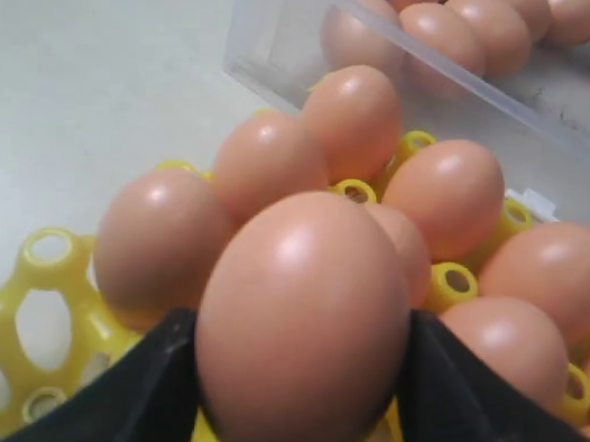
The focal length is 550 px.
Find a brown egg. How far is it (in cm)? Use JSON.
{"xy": [303, 325], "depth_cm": 9.5}
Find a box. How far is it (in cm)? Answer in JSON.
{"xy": [535, 118], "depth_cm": 23.2}
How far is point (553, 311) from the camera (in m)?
0.19
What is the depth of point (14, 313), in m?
0.18
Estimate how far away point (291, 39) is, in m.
0.28
